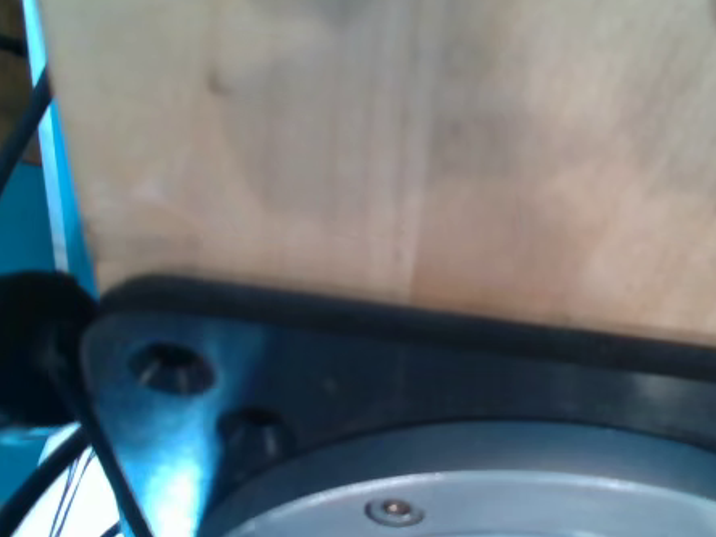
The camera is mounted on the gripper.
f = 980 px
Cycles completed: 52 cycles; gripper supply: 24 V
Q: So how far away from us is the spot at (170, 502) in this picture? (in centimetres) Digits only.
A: 16.7
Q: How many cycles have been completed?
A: 52 cycles
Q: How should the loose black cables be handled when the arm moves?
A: Keep them clear of the moving parts so they don't snag or get pinched.
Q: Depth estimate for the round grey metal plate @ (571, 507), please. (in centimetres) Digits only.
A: 13.5
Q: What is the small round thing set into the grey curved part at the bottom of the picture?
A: It looks like a recessed screw or bolt head.
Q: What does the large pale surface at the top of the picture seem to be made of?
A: Wood
